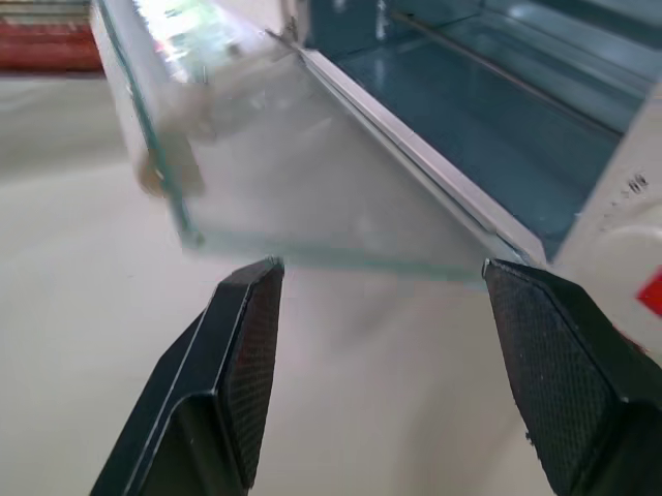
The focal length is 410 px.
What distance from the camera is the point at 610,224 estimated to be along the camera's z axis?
132 mm

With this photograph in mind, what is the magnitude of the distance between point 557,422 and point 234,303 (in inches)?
2.30

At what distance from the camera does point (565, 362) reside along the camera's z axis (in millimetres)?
66

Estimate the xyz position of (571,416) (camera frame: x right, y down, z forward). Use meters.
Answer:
(0.039, 0.027, 0.064)

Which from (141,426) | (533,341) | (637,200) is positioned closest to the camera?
(141,426)

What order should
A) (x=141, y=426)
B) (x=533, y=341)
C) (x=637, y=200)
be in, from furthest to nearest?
1. (x=637, y=200)
2. (x=533, y=341)
3. (x=141, y=426)

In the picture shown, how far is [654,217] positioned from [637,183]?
0.011 m

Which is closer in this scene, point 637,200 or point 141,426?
point 141,426

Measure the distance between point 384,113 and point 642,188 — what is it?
0.143m

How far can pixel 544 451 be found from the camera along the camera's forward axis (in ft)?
0.234

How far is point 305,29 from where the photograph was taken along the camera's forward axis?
30.3 centimetres

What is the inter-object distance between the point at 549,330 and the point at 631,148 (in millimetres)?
82

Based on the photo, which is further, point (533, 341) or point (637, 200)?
point (637, 200)

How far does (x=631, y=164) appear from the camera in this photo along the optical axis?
0.392 ft

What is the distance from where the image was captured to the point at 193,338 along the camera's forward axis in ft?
0.218

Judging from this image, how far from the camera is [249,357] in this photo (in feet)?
0.228

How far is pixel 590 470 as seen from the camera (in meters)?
0.061

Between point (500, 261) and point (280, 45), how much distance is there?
0.279 metres

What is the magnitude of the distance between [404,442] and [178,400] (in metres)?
0.108

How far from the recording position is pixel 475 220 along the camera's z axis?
0.593 feet

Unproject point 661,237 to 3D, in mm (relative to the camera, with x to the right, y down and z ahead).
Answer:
(100, -3, 120)

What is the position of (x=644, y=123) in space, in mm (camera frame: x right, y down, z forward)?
(89, -35, 112)
